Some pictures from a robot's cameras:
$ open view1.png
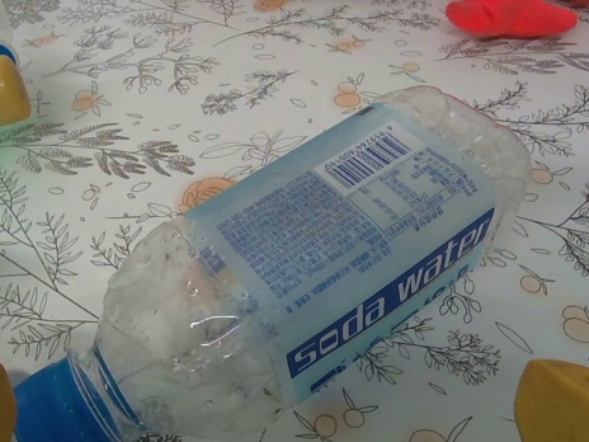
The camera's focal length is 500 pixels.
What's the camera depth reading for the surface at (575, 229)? About 7.8 inches.
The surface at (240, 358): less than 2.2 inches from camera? No.
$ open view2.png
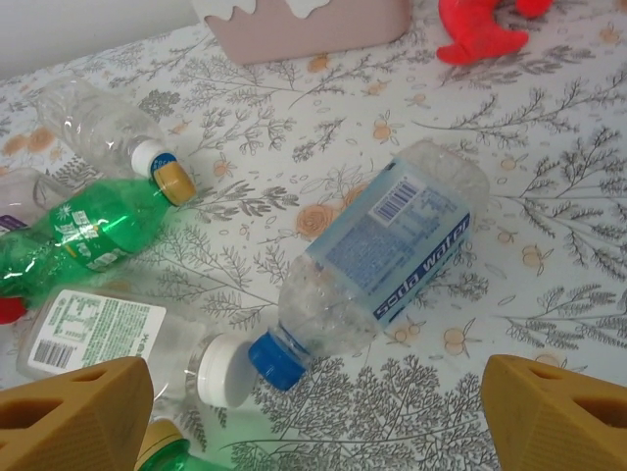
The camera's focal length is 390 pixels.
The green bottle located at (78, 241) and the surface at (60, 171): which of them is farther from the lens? The more distant is the surface at (60, 171).
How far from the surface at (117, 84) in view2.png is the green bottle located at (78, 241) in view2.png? Straight line: 9.8 inches.
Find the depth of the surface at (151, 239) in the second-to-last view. About 5.4 inches.
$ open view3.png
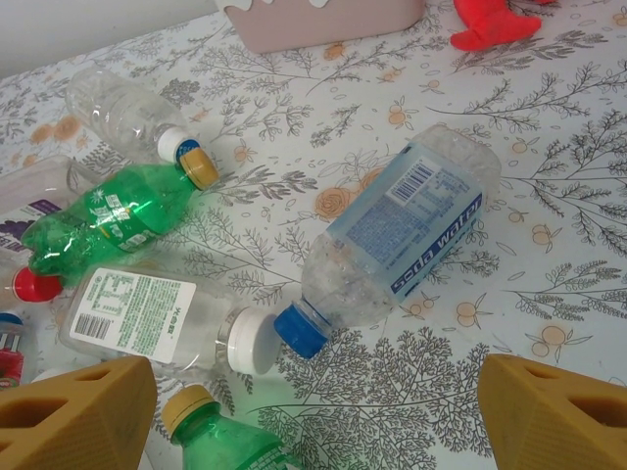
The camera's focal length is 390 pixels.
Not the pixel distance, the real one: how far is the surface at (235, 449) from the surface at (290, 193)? The distance is about 7.3 inches.
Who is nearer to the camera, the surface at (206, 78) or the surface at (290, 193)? That would be the surface at (290, 193).
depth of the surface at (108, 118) I'd say 13.1 inches.
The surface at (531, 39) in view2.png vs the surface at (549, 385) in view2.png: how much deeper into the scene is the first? 8.8 inches, approximately.
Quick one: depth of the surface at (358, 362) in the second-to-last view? Close to 9.1 inches.
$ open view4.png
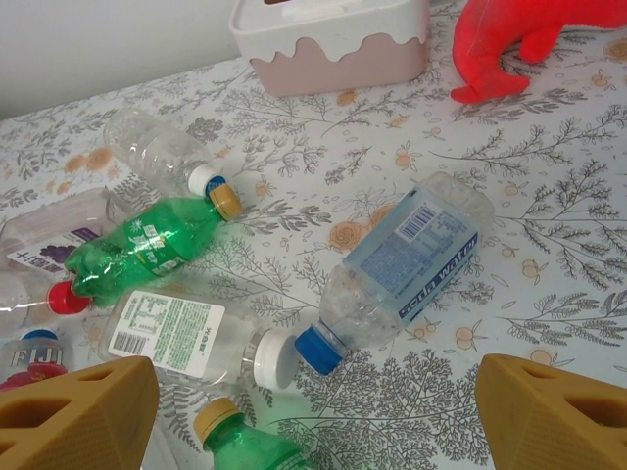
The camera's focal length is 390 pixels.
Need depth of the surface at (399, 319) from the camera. The camera is 9.9 inches from the surface at (399, 319).
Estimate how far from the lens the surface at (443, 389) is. Maybe 10.1 inches.
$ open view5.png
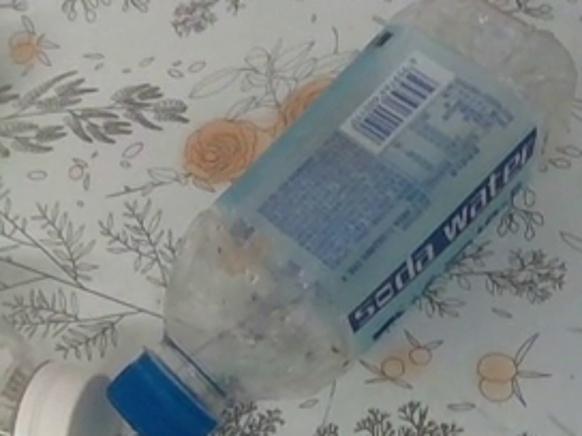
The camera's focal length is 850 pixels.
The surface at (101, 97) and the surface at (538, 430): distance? approx 7.8 inches
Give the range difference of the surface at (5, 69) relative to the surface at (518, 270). Looks like 2.7 inches.
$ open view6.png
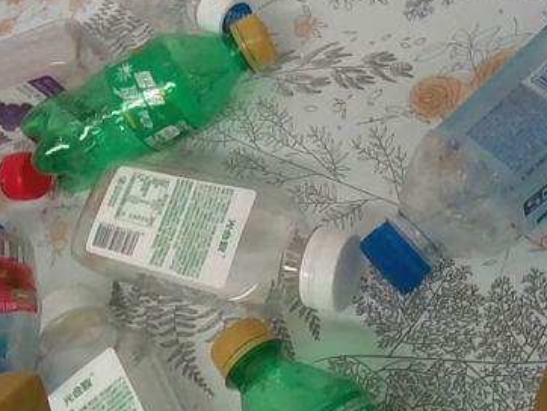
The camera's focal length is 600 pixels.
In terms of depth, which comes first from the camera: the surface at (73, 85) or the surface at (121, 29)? It's the surface at (73, 85).
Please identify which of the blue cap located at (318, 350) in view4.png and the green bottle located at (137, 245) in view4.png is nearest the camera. The blue cap, I think.
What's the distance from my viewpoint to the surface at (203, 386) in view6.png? Around 12.5 inches.
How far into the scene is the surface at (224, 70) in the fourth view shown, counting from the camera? About 19.5 inches from the camera.
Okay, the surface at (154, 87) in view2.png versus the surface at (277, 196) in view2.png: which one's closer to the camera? I'd say the surface at (277, 196) in view2.png.
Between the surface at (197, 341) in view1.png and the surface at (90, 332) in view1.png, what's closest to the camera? The surface at (197, 341) in view1.png is closer.
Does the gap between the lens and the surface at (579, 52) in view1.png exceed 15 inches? No.
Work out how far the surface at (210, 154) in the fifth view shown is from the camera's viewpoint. The camera is 12.3 inches from the surface at (210, 154) in the fifth view shown.
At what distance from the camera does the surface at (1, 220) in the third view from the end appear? I'd say 19.3 inches.
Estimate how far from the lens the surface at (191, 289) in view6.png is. Somewhere near 11.8 inches.
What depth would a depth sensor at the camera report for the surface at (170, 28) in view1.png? I'd say 11.8 inches.
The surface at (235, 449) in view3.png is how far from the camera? Roughly 7.7 inches from the viewpoint.
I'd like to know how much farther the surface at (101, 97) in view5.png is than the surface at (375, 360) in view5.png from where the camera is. That's about 2.4 inches.
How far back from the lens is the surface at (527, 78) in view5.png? Roughly 9.8 inches from the viewpoint.
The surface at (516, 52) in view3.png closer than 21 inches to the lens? Yes.
